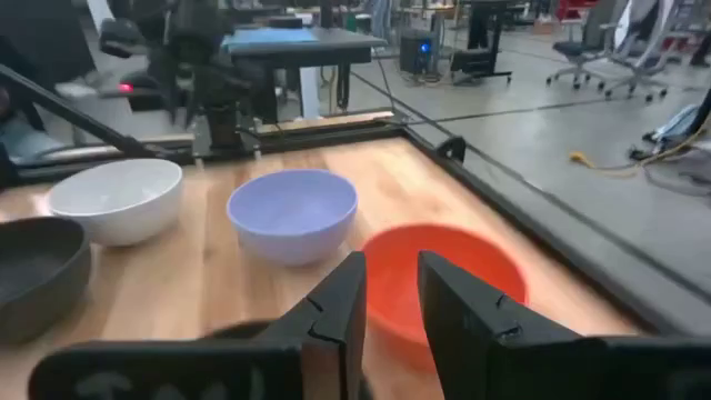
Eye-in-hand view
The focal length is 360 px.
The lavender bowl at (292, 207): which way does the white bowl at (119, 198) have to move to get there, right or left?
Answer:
right
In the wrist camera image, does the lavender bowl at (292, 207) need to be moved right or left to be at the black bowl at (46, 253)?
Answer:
left
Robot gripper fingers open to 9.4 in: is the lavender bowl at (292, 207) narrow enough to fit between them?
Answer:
yep
